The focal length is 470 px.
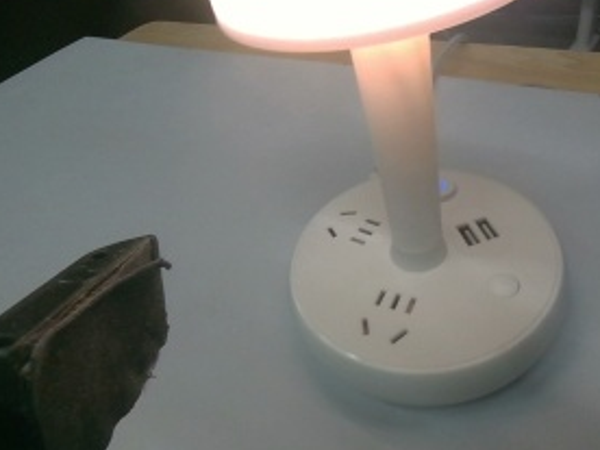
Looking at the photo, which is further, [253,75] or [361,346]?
[253,75]

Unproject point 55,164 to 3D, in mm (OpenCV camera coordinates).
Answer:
(-195, -49, 399)

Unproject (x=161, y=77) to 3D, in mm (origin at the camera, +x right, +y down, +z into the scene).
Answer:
(-134, -145, 478)

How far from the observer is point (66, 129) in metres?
0.441

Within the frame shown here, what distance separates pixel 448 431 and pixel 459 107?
0.224m

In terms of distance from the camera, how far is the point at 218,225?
0.958 ft

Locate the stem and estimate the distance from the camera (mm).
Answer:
[403, 153], 155 mm

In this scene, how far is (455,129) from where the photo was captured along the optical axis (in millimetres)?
303

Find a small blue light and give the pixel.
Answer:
(446, 188)

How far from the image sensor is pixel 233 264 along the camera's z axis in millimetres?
265

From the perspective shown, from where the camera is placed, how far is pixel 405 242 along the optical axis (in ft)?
0.603

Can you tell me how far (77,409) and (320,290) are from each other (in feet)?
0.446

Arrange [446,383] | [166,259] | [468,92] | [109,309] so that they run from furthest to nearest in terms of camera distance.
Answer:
[468,92]
[166,259]
[446,383]
[109,309]

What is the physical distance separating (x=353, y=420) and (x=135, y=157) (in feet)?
0.895

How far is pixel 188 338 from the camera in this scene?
0.772 feet

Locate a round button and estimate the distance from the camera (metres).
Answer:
[503, 285], 0.175 metres

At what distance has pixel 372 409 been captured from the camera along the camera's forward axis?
7.26 inches

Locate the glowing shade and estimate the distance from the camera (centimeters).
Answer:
(364,1), 9.7 centimeters

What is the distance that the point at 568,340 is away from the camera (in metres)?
0.182

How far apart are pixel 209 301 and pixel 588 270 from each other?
0.603 feet
